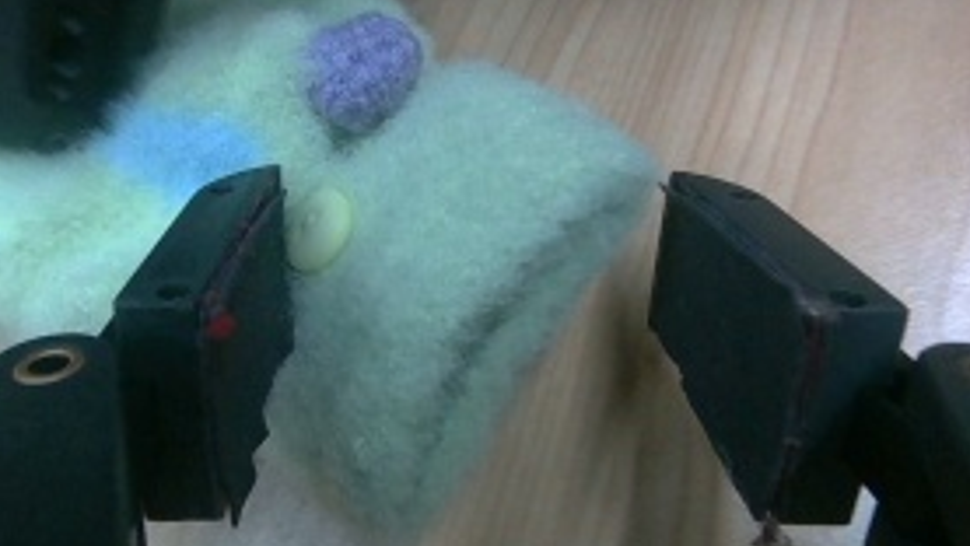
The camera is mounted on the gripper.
Query: How wide does the purple knitted knob at 362,50 measure?
Result: Probably around 19 mm.
